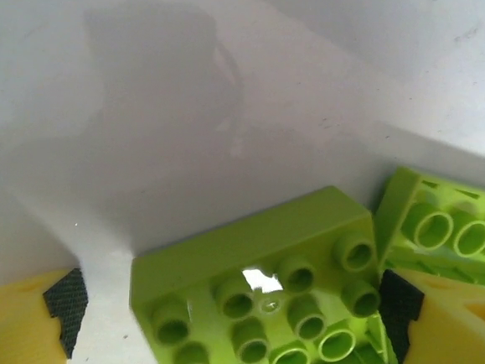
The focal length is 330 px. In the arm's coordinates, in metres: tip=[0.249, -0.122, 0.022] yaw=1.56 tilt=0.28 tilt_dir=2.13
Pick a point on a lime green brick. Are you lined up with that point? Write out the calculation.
Lime green brick: at (258, 289)
Spot straight below the gripper: (230, 284)
Error right in the picture ≈ 0.005 m
Error up in the picture ≈ 0.005 m
Picture right, in the arm's axes = (cos(yaw), sin(yaw)) = (cos(1.56), sin(1.56)) = (0.011, 1.000)
Picture up, in the arm's axes = (-sin(yaw), cos(yaw)) = (-1.000, 0.011)
Move = error right · picture right + error up · picture up = 0.005 · (0.011, 1.000) + 0.005 · (-1.000, 0.011) = (-0.005, 0.005) m
Goal = tip + move = (0.249, -0.122) + (-0.005, 0.005) = (0.244, -0.117) m
Length of the move = √((-0.005)² + 0.005²) = 0.007 m
Lined up (within 0.02 m)? 0.007 < 0.02, so yes
